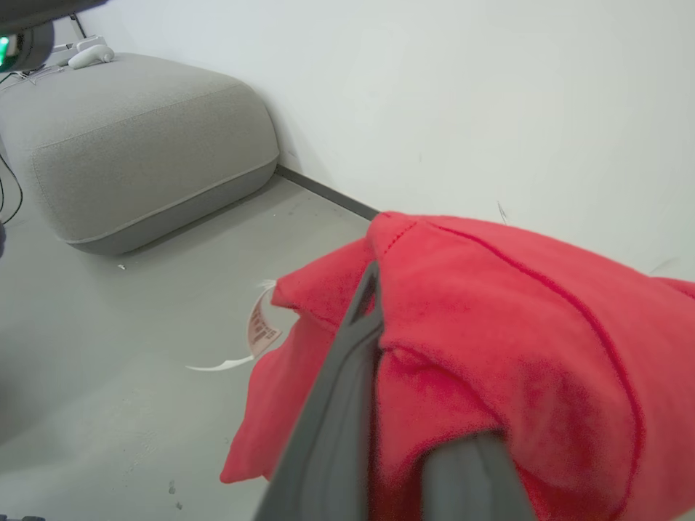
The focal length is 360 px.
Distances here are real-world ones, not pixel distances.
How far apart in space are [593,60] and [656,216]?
20.8 centimetres

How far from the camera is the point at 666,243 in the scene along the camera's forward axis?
0.415m

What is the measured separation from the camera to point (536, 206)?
0.501m

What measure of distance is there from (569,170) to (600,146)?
1.84 inches

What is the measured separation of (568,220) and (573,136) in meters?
0.117

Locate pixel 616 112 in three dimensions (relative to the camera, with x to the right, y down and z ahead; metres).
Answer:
(0.318, -0.176, 0.389)

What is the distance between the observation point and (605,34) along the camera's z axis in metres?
0.361

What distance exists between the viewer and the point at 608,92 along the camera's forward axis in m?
0.384

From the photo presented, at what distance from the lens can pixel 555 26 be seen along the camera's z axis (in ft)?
1.275

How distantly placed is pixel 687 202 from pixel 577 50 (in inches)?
8.81

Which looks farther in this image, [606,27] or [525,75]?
[525,75]

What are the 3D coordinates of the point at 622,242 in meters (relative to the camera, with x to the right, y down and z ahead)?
(0.371, -0.025, 0.446)

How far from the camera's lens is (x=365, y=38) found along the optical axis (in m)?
0.559

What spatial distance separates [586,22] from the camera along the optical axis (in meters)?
0.368

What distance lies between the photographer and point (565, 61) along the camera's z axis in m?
0.398
